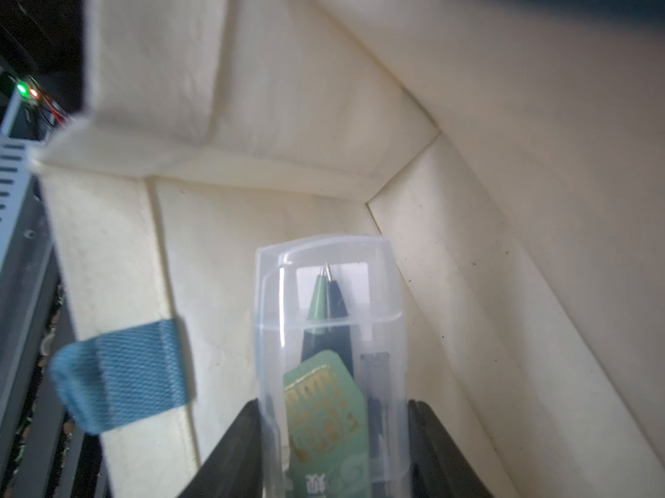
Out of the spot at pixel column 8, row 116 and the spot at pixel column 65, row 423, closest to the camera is the spot at pixel column 65, row 423.
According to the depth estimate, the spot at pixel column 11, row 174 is 25.0cm from the camera.
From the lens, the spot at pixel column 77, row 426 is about 21.4cm away.
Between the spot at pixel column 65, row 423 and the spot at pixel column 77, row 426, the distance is 0.9cm.
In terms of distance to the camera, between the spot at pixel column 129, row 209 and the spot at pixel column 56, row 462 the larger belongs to the spot at pixel column 56, row 462.
